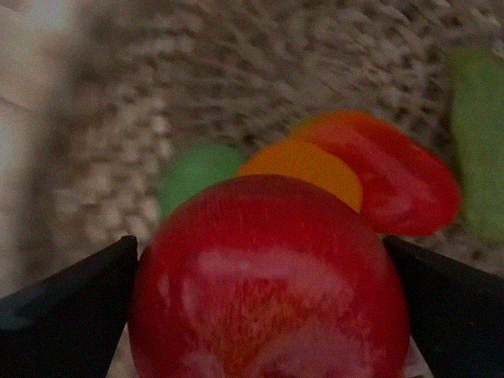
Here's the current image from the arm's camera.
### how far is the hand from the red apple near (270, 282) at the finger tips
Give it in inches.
1.4

